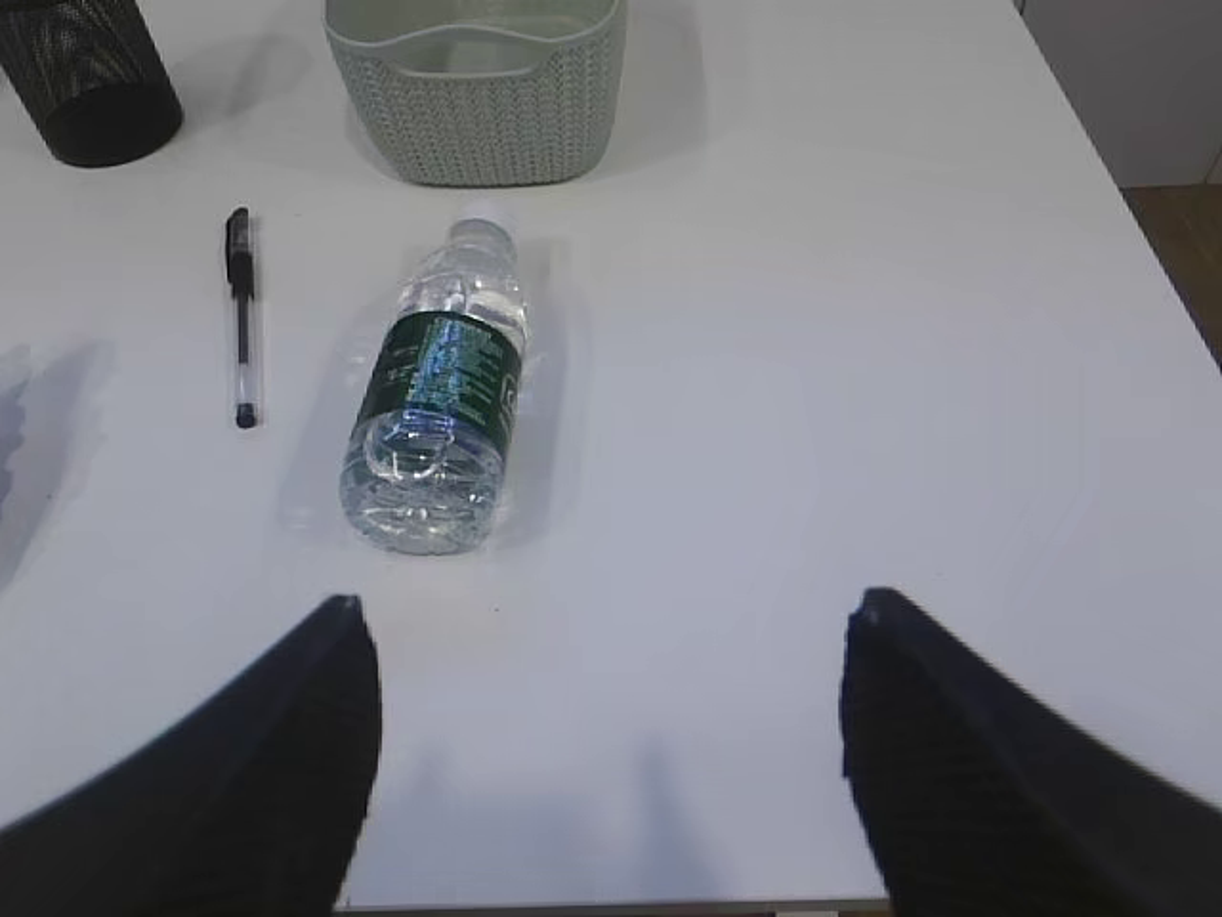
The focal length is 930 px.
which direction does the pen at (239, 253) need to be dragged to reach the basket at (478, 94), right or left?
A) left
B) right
B
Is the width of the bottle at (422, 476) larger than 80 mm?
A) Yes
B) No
B
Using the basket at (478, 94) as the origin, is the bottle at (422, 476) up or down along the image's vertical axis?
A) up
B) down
B
